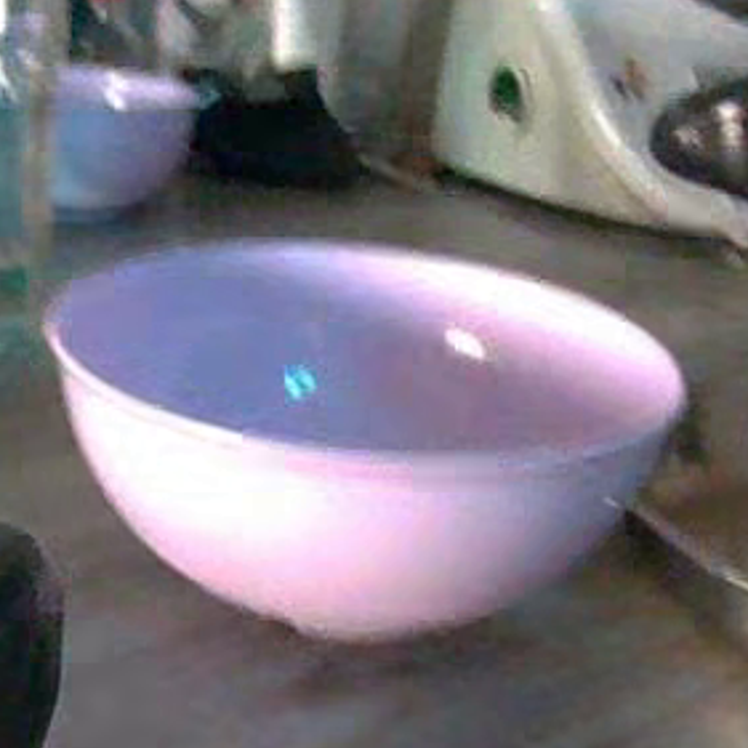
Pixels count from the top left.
the bowl at (437, 416) est. width (centimeters) = 11.4
the bowl at (437, 416) observed depth (centimeters) = 29.8
